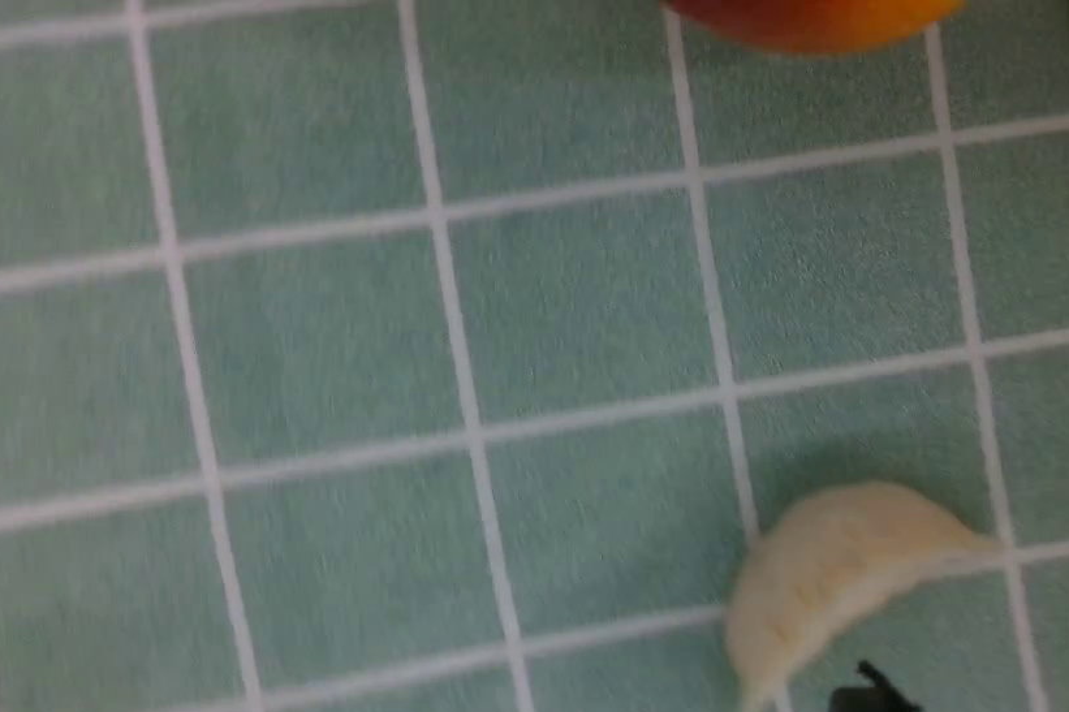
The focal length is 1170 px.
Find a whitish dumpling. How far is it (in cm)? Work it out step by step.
Position in the image: (833, 573)
Endpoints: (724, 645), (937, 504)
Span in pixels = √((937 − 724)² + (645 − 504)²) = 255 px
True span ≈ 4.9 cm
Depth = focal length × true span / span in pixels = 1170 × 4.9 / 255 = 22.5 cm
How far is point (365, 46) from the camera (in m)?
0.220
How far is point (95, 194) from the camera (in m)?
0.217
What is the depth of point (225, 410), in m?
0.219
